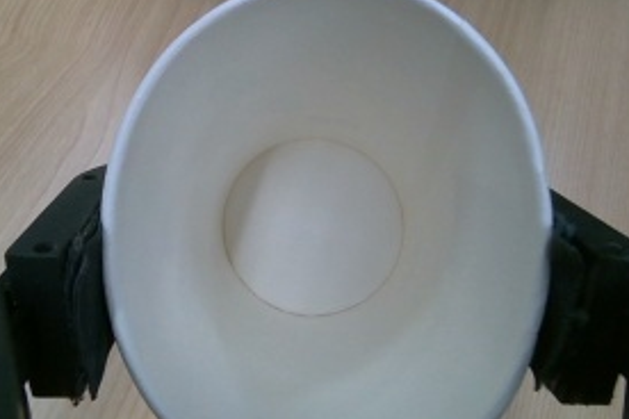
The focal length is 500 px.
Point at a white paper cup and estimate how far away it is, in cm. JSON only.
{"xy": [317, 87], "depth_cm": 10.8}
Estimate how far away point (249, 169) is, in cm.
13.7
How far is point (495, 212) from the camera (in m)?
0.088
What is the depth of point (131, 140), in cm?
8.1
